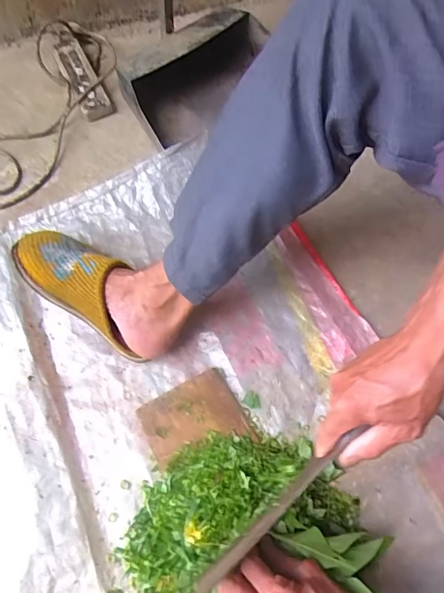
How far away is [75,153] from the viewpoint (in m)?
0.772

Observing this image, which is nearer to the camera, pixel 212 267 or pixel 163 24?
pixel 212 267

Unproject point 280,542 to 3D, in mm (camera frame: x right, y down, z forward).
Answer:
(64, 269, 480)

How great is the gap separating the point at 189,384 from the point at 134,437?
4.01 inches

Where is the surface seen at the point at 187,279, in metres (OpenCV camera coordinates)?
(-0.042, -0.021, 0.533)

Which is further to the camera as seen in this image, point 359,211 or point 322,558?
point 359,211

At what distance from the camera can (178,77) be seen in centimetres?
75.7

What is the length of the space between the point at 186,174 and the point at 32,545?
1.853 ft

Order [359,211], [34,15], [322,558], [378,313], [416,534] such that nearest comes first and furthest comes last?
1. [322,558]
2. [416,534]
3. [378,313]
4. [359,211]
5. [34,15]

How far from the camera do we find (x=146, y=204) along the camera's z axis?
0.720 m

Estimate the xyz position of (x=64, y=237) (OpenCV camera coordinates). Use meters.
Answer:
(-0.227, -0.086, 0.632)

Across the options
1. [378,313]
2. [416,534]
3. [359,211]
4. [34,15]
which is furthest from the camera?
[34,15]

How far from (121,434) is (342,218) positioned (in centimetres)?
48.2

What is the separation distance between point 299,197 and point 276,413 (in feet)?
1.010

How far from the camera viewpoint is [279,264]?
69.0cm

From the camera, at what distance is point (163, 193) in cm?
72.1

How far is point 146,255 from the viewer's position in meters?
0.699

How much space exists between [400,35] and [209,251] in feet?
0.883

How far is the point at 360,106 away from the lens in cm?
36.2

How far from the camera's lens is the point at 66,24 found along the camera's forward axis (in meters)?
0.832

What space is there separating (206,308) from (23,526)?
0.365 meters

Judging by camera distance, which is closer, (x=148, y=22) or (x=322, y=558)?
(x=322, y=558)

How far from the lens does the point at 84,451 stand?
1.929 feet
